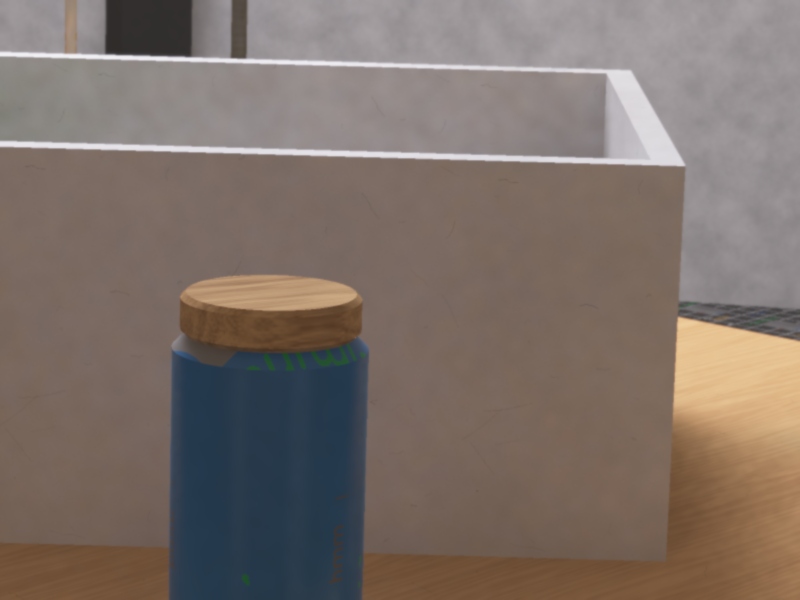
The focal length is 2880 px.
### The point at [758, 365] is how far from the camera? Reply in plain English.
158 cm.

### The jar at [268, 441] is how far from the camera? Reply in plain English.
99 cm.

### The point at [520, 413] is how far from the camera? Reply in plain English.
121 cm.

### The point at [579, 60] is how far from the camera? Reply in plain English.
467 cm.

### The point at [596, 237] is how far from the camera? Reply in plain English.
119 cm.

